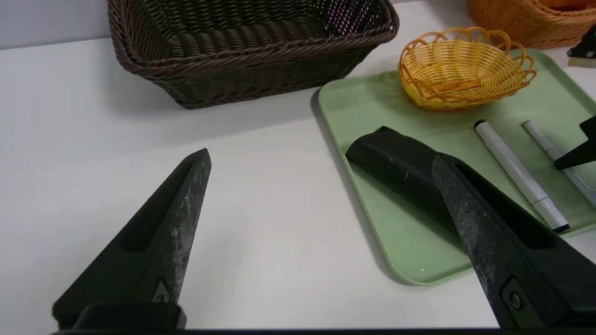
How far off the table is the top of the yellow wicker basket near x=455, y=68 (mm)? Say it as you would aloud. Fifty-five millimetres.
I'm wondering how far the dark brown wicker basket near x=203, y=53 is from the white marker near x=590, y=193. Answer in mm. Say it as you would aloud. Five hundred eleven millimetres.
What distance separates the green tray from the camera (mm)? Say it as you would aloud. Three hundred two millimetres.
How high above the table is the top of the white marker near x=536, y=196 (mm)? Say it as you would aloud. Sixteen millimetres.
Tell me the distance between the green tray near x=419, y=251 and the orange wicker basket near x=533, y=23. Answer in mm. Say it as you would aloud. Three hundred fifty-eight millimetres.
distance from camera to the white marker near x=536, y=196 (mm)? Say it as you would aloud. Three hundred twenty-eight millimetres.
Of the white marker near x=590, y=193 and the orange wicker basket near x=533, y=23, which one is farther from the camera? The orange wicker basket.
